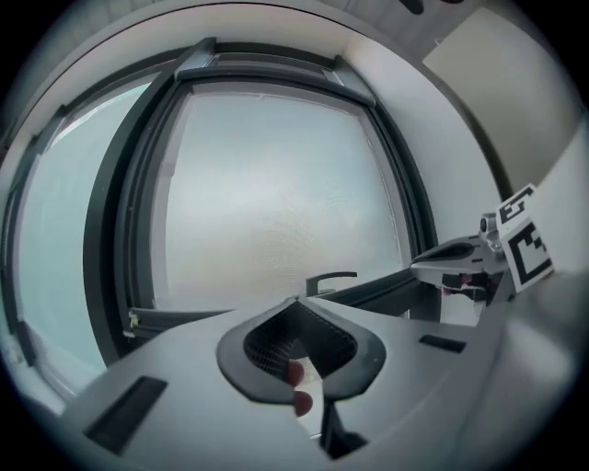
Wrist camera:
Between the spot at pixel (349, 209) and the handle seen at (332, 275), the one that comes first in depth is the handle seen at (332, 275).
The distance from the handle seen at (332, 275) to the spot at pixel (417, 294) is 35 cm.
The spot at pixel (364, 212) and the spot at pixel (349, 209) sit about 7 cm from each other.
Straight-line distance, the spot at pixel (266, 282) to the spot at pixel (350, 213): 31 cm.
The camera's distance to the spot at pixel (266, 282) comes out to 31 cm.
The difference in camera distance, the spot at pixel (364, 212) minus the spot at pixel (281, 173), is 6 cm.
